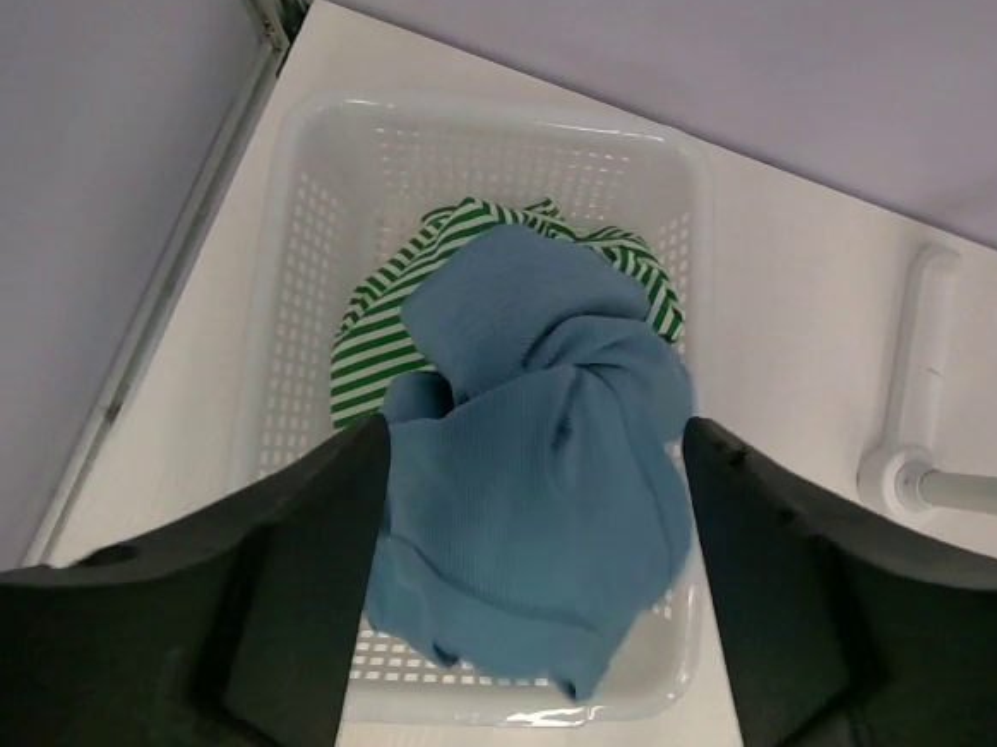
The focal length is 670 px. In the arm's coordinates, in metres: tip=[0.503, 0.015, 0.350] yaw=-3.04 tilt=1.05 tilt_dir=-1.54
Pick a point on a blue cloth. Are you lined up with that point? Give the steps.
Blue cloth: pixel (538, 516)
Spot straight below the gripper: (489, 451)
Error right in the image ≈ 0.008 m
Error up in the image ≈ -0.026 m
Image right, in the arm's axes = (cos(yaw), sin(yaw)) = (cos(-3.04), sin(-3.04)) = (-0.995, -0.101)
Image up, in the arm's axes = (-sin(yaw), cos(yaw)) = (0.101, -0.995)
Move = error right × image right + error up × image up = 0.008 × (-0.995, -0.101) + (-0.026) × (0.101, -0.995) = (-0.011, 0.025) m
Goal = tip + move = (0.503, 0.015) + (-0.011, 0.025) = (0.492, 0.040) m
Length of the move = √((-0.011)² + 0.025²) = 0.027 m
Lined up (within 0.02 m)? 0.027 ≥ 0.02, so no
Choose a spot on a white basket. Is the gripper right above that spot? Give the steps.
White basket: pixel (364, 165)
Spot straight below the gripper: (489, 451)
Error right in the image ≈ -0.088 m
Error up in the image ≈ 0.180 m
Image right, in the arm's axes = (cos(yaw), sin(yaw)) = (cos(-3.04), sin(-3.04)) = (-0.995, -0.101)
Image up, in the arm's axes = (-sin(yaw), cos(yaw)) = (0.101, -0.995)
Move = error right × image right + error up × image up = -0.088 × (-0.995, -0.101) + 0.180 × (0.101, -0.995) = (0.106, -0.170) m
Goal = tip + move = (0.503, 0.015) + (0.106, -0.170) = (0.609, -0.155) m
Length of the move = √(0.106² + (-0.170)²) = 0.200 m
Lined up (within 0.02 m)? 0.200 ≥ 0.02, so no
